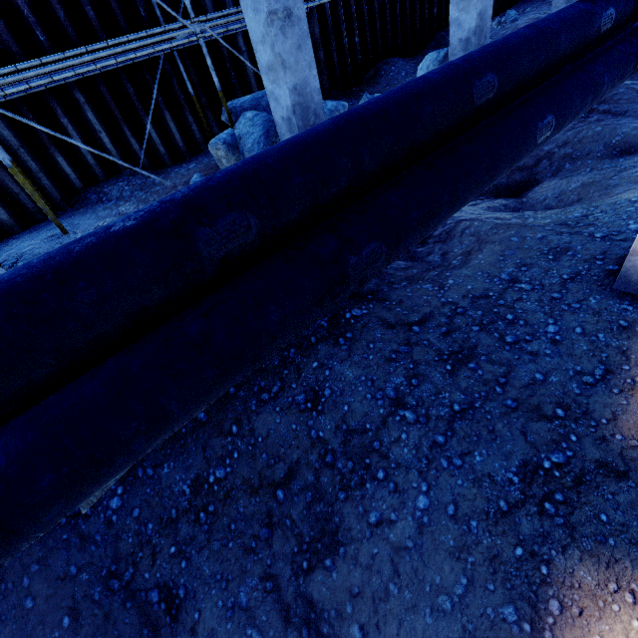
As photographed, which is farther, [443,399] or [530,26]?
[530,26]

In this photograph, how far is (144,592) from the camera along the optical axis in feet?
9.02

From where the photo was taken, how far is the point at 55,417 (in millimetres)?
1865

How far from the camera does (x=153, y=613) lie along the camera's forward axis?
2.71 metres

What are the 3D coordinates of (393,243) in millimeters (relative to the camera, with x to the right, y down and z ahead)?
(673, -682, 2889)

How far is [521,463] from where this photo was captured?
231 centimetres

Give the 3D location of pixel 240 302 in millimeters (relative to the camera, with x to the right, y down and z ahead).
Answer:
(-566, -119, 2309)

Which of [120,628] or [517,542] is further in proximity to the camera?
[120,628]

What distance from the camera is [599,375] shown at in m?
2.54

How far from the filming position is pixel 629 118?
716 centimetres

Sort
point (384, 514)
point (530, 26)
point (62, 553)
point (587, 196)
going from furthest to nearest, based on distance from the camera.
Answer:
point (587, 196) > point (530, 26) > point (62, 553) > point (384, 514)

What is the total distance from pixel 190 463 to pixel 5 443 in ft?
4.86

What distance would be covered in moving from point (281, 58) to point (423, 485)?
5.50 m

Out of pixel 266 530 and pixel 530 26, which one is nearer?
pixel 266 530

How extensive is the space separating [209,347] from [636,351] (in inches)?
131

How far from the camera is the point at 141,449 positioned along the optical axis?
2064mm

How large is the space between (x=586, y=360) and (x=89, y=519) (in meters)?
4.56

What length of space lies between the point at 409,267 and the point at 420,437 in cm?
224

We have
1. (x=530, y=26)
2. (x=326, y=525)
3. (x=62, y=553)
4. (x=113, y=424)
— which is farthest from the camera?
(x=530, y=26)

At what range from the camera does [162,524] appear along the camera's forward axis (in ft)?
9.49

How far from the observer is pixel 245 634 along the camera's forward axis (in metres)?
2.47

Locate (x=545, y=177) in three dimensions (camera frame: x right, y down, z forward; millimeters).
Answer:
(4957, -3083, 6973)

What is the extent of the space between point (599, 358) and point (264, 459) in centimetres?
297
